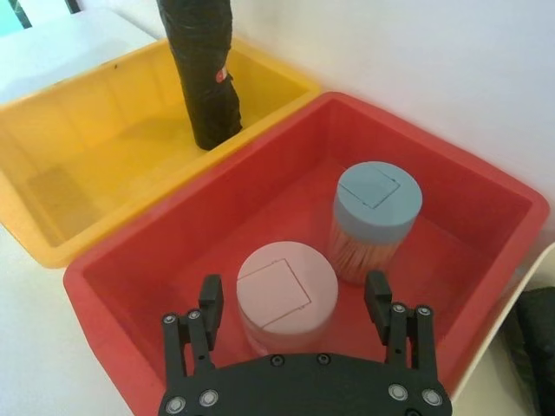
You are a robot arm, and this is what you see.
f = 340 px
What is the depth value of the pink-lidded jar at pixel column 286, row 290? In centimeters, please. 16.2
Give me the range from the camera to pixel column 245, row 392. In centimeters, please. 10.3
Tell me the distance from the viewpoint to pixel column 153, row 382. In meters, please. 0.157
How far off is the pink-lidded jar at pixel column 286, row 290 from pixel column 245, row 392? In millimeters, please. 63
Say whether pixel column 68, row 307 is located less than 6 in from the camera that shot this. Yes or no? no
